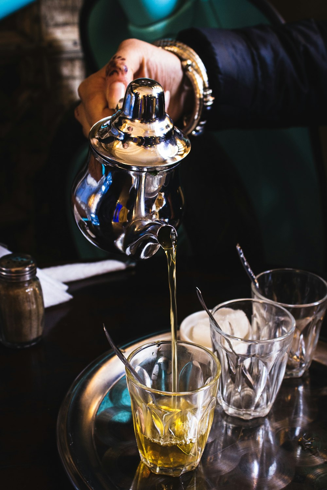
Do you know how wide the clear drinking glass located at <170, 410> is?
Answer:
Around 6.4 centimeters across.
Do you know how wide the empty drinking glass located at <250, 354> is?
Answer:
The empty drinking glass located at <250, 354>: about 6.4 centimeters.
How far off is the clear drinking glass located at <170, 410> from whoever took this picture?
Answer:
Its depth is about 57.3 centimeters.
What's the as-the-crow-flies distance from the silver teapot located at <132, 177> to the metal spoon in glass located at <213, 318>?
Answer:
My estimate is 14.2 centimeters.
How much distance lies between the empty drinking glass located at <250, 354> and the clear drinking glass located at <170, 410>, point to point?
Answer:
roughly 10.3 centimeters
